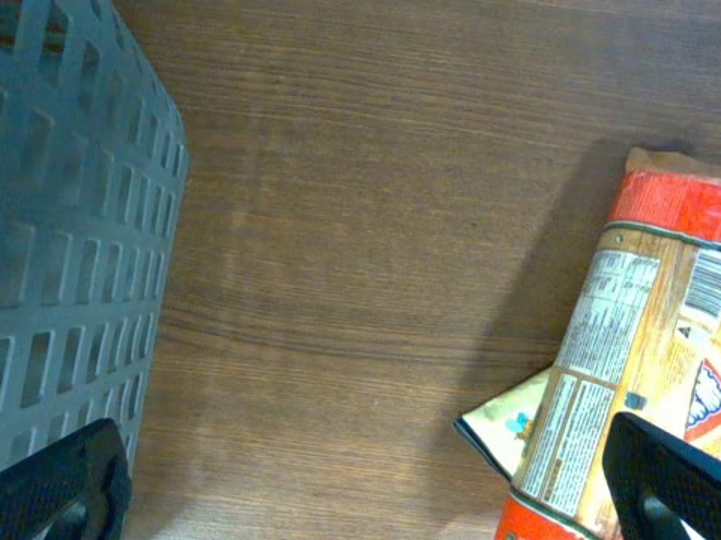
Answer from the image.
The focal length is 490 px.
Input: Tell me how far into the scene the spot at pixel 609,155 sits, measured from the camera. (Unit: m) Number only.
Output: 0.346
Input: Identify whichever of the spot at pixel 135,494 and the spot at pixel 589,374 lies farther from the camera.
Output: spot at pixel 135,494
Input: Estimate how far from the lens the spot at pixel 406,459 is. (Unit: m) Number only.
Output: 0.336
Input: What is the distance between the camera and the spot at pixel 196,114? (Unit: m) Number only.
Output: 0.354
Input: Let me check the distance from the spot at pixel 589,374 to the spot at pixel 406,459. (Unit: m) Number only.
Output: 0.135
Input: Estimate how far from the lens the spot at pixel 287,96 is. (Unit: m) Number only.
Output: 0.354
Input: In this image, is the spot at pixel 220,269 over 0.8 meters away from the camera?
Output: Nope.
Input: Estimate how far the spot at pixel 196,114 lies from the spot at pixel 609,155 in the physical scene. (Unit: m) Number only.
Output: 0.299
